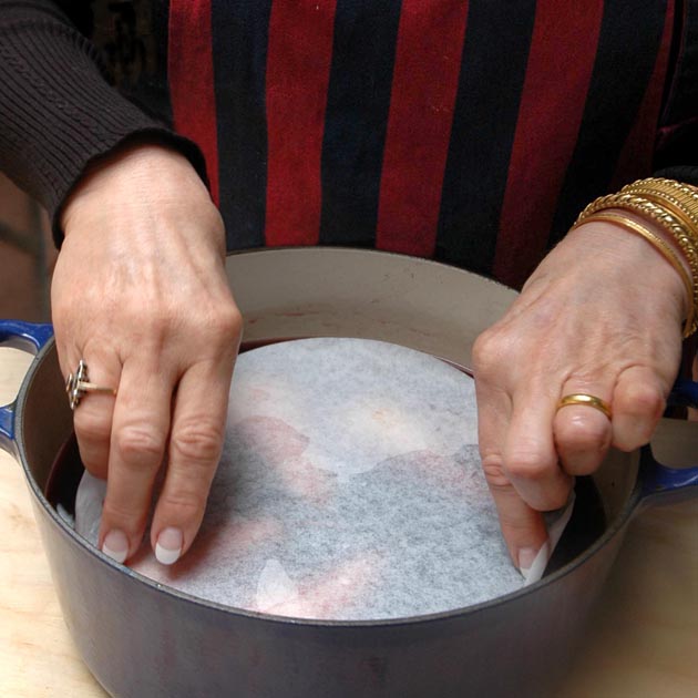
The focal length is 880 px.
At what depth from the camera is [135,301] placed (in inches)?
20.4

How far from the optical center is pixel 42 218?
1.84 metres

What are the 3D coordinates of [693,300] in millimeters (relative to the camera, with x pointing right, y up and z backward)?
(227, 32, -583)

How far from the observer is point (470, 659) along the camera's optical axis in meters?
0.41

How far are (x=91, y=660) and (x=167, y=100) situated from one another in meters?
0.56

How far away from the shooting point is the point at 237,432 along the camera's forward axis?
637 millimetres

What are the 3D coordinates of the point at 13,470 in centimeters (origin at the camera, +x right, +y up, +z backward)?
(-25, -9, -67)

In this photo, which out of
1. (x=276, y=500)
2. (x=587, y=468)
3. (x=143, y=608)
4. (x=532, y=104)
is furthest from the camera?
(x=532, y=104)

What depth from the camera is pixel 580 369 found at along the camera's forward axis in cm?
51

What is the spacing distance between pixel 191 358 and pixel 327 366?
21 cm

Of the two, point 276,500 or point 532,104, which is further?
point 532,104

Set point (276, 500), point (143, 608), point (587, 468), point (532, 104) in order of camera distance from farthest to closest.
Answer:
point (532, 104), point (276, 500), point (587, 468), point (143, 608)

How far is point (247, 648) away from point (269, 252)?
37cm

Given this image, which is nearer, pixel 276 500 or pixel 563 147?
pixel 276 500

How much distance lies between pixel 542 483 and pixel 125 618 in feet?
0.75

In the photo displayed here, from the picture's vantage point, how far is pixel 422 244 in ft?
2.80

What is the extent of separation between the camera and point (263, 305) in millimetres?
741

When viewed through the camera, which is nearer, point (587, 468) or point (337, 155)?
point (587, 468)

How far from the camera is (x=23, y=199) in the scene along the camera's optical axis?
1860 millimetres

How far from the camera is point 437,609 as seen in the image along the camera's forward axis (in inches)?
20.1

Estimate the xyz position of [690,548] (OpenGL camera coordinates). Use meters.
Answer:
(0.24, -0.14, -0.63)

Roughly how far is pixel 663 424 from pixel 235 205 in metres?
0.46

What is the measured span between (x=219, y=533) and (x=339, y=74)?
0.43 metres
